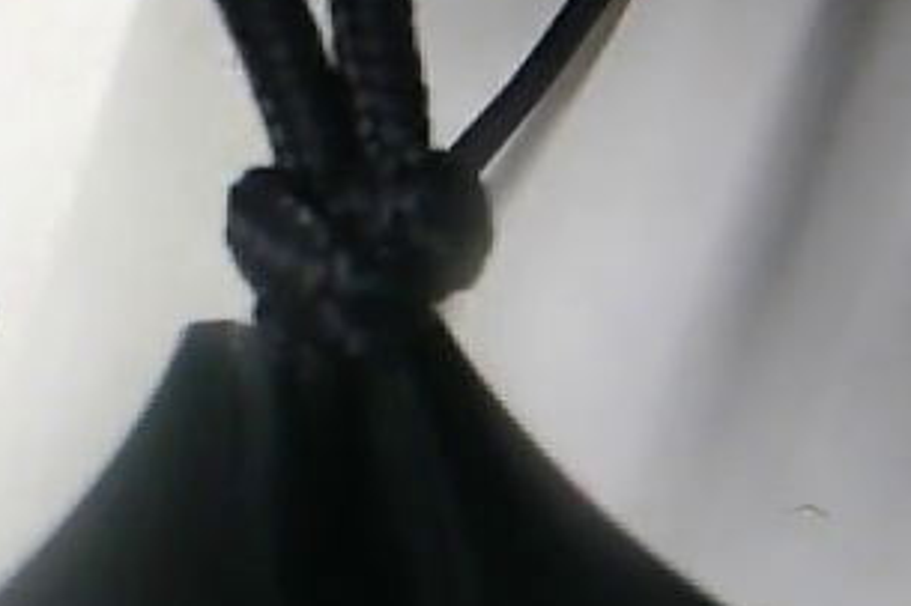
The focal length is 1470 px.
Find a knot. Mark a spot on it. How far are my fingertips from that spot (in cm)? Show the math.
Where the fingertips would meet: at (332, 495), depth: about 12.0 cm
Knot: at (347, 258), depth: about 11.6 cm
Ahead = object depth - fingertip depth = 11.6 - 12.0 = -0.4 cm
Right of the fingertips: about 0.1 cm
Down from the fingertips: about -2.0 cm
Total distance = sqrt(ahead^2 + right^2 + down^2) = sqrt((-0.4)^2 + 0.1^2 + (-2.0)^2) = 2.0 cm
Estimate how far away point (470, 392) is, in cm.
10.2
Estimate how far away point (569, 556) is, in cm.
7.9
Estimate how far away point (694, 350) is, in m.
0.243
